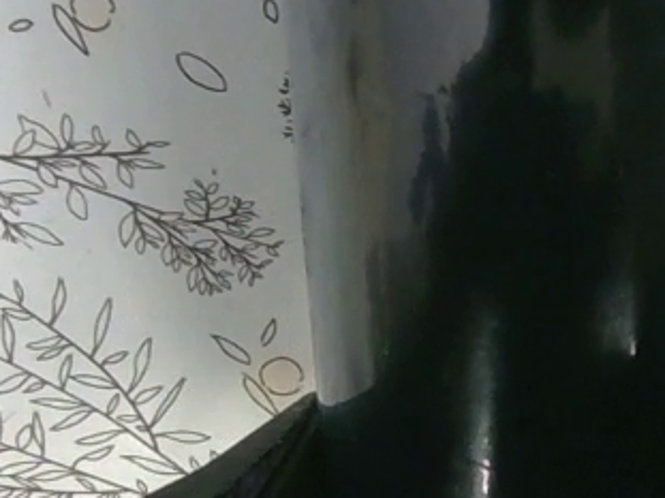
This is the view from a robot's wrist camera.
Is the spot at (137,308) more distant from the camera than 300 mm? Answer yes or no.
No.
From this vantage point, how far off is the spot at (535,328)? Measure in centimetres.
9.5
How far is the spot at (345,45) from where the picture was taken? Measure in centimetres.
9.9
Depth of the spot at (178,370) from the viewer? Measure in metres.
0.163
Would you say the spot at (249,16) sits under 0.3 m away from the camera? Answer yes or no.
Yes.
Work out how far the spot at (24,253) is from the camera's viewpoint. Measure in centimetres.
15.6
